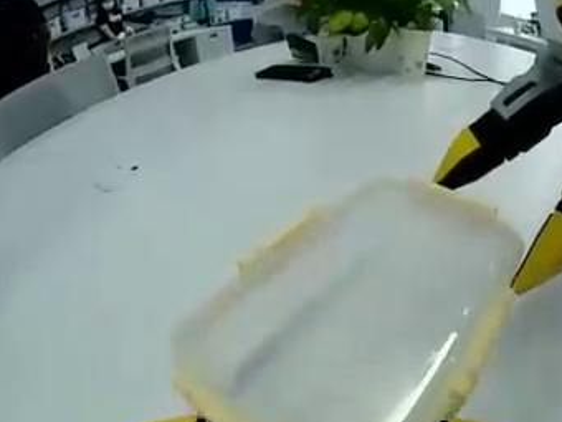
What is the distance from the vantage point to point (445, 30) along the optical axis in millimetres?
1864

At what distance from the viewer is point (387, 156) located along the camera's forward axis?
1.282 feet

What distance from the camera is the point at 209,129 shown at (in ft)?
1.718

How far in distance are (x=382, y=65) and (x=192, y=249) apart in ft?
2.042

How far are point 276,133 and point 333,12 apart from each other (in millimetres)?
399

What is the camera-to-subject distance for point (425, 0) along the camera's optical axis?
59.3cm

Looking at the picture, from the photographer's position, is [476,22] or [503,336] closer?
[503,336]

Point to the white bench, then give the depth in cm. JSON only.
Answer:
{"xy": [81, 265], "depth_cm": 29.8}

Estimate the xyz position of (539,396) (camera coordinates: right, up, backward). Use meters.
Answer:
(0.151, -0.105, -0.143)

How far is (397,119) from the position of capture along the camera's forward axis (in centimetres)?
48.7

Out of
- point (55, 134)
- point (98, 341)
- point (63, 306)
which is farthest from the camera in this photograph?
point (55, 134)

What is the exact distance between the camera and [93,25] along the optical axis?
4.181m

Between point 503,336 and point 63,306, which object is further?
point 63,306

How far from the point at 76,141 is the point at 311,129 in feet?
1.618

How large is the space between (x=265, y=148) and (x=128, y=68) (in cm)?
302.4

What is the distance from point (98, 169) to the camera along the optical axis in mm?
477

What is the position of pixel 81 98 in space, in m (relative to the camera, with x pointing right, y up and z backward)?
(-0.601, 0.352, -0.893)

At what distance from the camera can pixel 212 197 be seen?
35.7 cm
